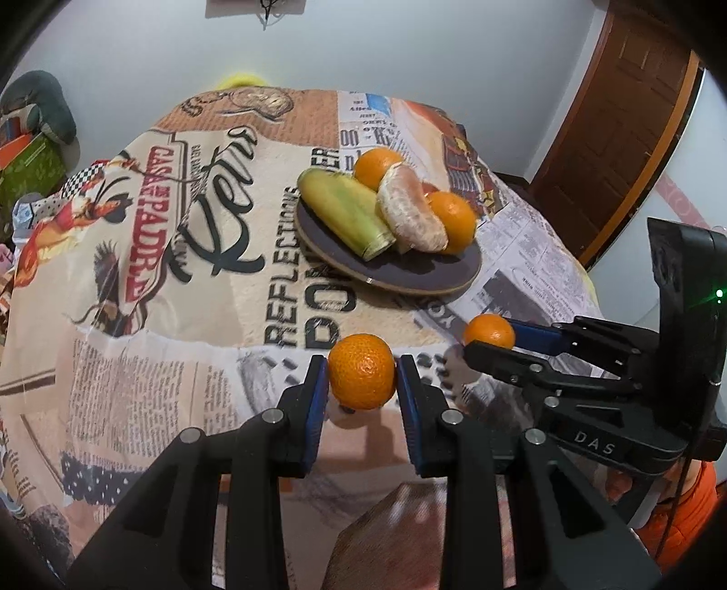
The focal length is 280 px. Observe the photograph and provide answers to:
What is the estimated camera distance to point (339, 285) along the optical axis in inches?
9.02

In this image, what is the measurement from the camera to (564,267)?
33.8cm

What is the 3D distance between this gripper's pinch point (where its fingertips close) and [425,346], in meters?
0.091

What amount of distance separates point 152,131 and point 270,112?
210mm

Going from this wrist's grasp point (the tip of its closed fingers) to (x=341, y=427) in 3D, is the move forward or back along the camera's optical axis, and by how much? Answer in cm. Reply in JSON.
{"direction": "forward", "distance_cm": 2.7}

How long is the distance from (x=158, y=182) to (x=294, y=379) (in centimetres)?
27.9

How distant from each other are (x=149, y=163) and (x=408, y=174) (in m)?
0.323

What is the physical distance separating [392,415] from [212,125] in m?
0.453

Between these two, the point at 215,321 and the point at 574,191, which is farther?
the point at 574,191

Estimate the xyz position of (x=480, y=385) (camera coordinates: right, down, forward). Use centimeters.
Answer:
(8.7, 7.0, 19.0)

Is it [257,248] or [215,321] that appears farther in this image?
[257,248]

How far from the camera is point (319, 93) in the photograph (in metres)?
0.492

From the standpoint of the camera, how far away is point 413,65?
1023mm

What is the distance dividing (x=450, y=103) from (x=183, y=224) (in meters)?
1.588

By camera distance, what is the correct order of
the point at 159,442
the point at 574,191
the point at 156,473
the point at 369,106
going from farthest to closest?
the point at 574,191, the point at 369,106, the point at 159,442, the point at 156,473

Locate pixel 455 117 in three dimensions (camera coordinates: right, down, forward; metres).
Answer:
(0.534, -1.028, 1.341)

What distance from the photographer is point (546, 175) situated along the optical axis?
1694 mm

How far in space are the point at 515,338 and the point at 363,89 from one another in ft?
4.481

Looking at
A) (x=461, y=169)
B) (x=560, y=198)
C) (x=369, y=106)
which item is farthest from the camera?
(x=560, y=198)

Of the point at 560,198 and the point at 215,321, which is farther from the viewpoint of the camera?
the point at 560,198

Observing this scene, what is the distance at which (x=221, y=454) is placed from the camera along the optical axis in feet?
0.203

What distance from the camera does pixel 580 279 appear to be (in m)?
0.332

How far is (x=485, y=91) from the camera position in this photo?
1215 mm

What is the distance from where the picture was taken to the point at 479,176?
1.418ft

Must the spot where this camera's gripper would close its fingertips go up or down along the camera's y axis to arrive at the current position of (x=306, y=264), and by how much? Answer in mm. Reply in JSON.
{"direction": "up", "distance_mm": 58}

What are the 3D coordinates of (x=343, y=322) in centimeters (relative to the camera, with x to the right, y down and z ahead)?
(-1.6, 2.2, 20.9)

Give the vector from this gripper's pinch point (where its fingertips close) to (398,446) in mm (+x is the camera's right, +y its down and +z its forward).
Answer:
(21, 60, 23)
